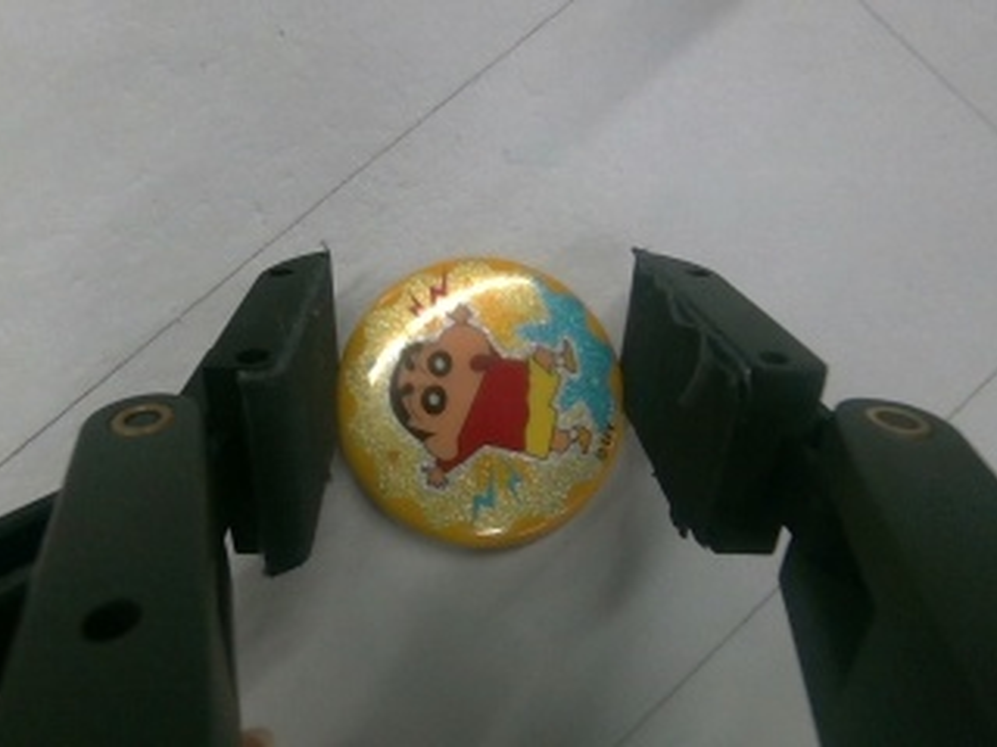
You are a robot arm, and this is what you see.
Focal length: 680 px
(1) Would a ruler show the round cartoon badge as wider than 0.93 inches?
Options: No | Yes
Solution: Yes
